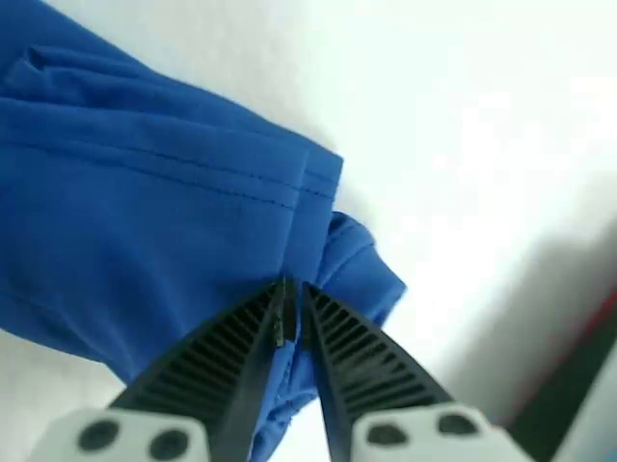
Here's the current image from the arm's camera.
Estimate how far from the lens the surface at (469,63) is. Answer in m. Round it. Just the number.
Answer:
0.14
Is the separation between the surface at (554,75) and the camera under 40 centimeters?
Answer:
yes
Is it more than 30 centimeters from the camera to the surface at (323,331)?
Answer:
no
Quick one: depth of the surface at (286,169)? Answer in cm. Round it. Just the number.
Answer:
14
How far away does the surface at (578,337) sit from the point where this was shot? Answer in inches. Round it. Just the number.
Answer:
7
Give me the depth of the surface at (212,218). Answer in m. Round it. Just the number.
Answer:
0.14
